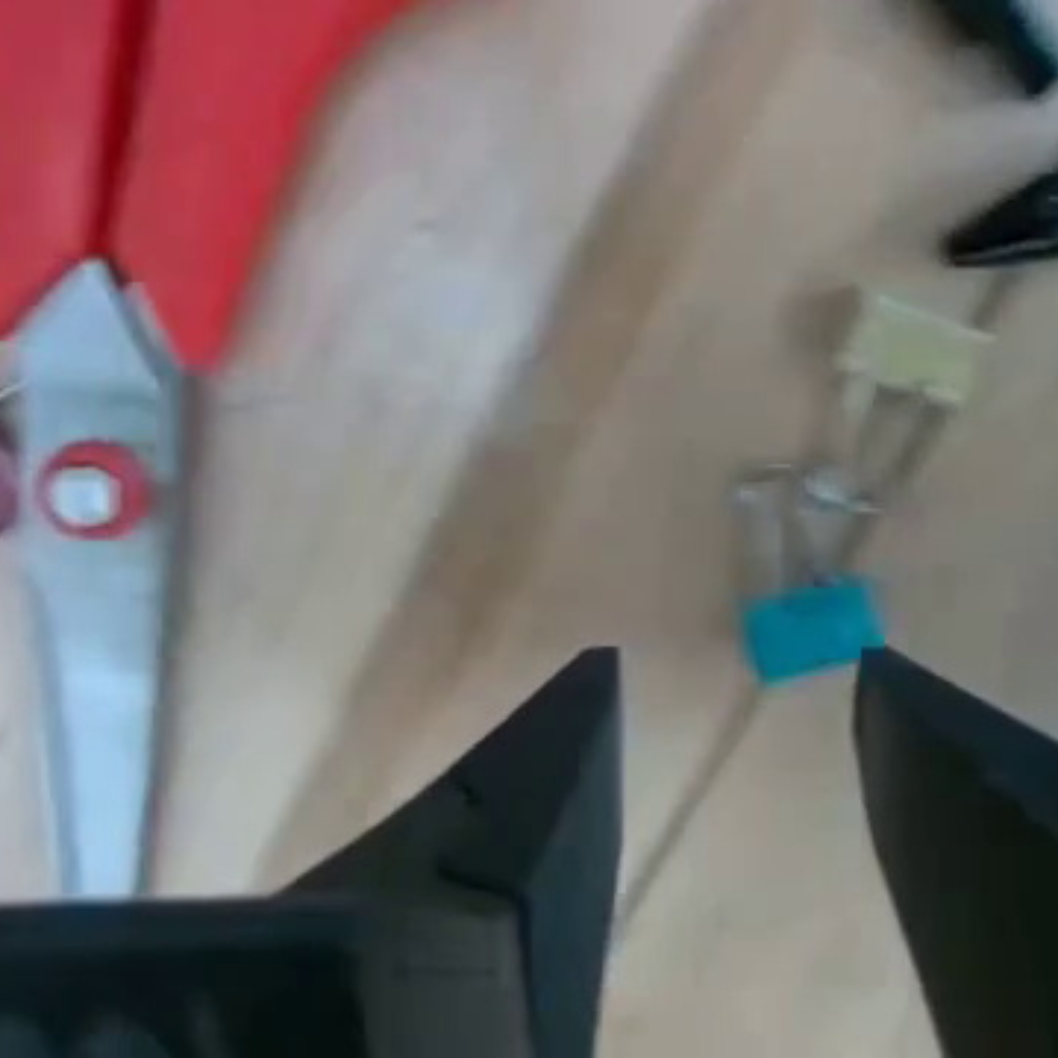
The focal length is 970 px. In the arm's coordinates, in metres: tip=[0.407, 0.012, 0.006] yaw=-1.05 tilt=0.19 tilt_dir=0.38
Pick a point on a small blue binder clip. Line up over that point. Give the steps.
Small blue binder clip: pixel (806, 630)
Where the gripper would land: (756, 674)
Offset right in the picture ~ 0.005 m
Offset up in the picture ~ 0.005 m
Picture right, in the arm's axes = (cos(yaw), sin(yaw)) = (cos(-1.05), sin(-1.05)) = (0.498, -0.867)
Picture up, in the arm's axes = (-sin(yaw), cos(yaw)) = (0.867, 0.498)
Move = offset right * picture right + offset up * picture up = 0.005 * (0.498, -0.867) + 0.005 * (0.867, 0.498) = (0.007, -0.002) m
Goal = tip + move = (0.407, 0.012) + (0.007, -0.002) = (0.414, 0.010) m
Distance to move = sqrt(0.007**2 + (-0.002)**2) = 0.007 m
Lined up before moving (within 0.02 m)? 0.007 < 0.02, so yes
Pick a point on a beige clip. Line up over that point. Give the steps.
Beige clip: pixel (912, 348)
Where the gripper would land: (756, 674)
Offset right in the picture ~ 0.017 m
Offset up in the picture ~ 0.038 m
Picture right, in the arm's axes = (cos(yaw), sin(yaw)) = (cos(-1.05), sin(-1.05)) = (0.498, -0.867)
Picture up, in the arm's axes = (-sin(yaw), cos(yaw)) = (0.867, 0.498)
Move = offset right * picture right + offset up * picture up = 0.017 * (0.498, -0.867) + 0.038 * (0.867, 0.498) = (0.041, 0.004) m
Goal = tip + move = (0.407, 0.012) + (0.041, 0.004) = (0.448, 0.016) m
Distance to move = sqrt(0.041**2 + 0.004**2) = 0.041 m
Lined up before moving (within 0.02 m)? 0.041 >= 0.02, so no
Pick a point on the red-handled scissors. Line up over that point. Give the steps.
Red-handled scissors: pixel (104, 351)
Where the gripper would land: (756, 674)
Offset right in the picture ~ -0.071 m
Offset up in the picture ~ 0.037 m
Picture right, in the arm's axes = (cos(yaw), sin(yaw)) = (cos(-1.05), sin(-1.05)) = (0.498, -0.867)
Picture up, in the arm's axes = (-sin(yaw), cos(yaw)) = (0.867, 0.498)
Move = offset right * picture right + offset up * picture up = -0.071 * (0.498, -0.867) + 0.037 * (0.867, 0.498) = (-0.003, 0.080) m
Goal = tip + move = (0.407, 0.012) + (-0.003, 0.080) = (0.404, 0.092) m
Distance to move = sqrt((-0.003)**2 + 0.080**2) = 0.080 m
Lined up before moving (within 0.02 m)? 0.080 >= 0.02, so no
